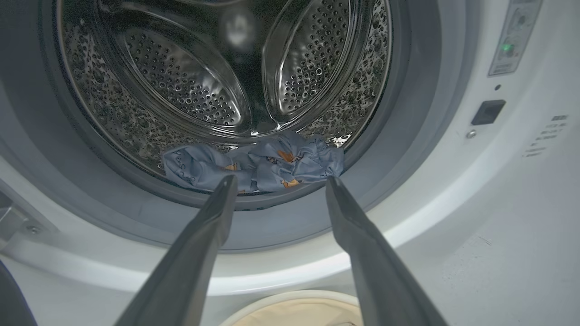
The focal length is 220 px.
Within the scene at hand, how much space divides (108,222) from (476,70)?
0.994 feet

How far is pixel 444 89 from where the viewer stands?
0.496 feet

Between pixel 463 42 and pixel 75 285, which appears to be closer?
pixel 463 42

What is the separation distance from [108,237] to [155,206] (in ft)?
0.158

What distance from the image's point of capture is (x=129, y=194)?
21.6cm

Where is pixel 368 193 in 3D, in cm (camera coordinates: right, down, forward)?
(8.8, 3.8, 24.2)

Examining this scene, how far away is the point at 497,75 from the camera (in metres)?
0.136

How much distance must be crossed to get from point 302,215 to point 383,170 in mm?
117

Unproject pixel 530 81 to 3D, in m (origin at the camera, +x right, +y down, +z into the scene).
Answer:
(0.166, -0.053, 0.142)

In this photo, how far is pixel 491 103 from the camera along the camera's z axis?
5.99 inches

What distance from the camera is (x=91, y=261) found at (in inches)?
9.06

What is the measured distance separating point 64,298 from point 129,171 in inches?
6.99

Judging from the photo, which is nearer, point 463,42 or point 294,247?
point 463,42

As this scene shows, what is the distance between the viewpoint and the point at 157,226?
0.755 ft

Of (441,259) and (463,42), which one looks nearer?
(463,42)

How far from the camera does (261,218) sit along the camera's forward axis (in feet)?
0.972

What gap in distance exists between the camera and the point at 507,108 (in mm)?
157
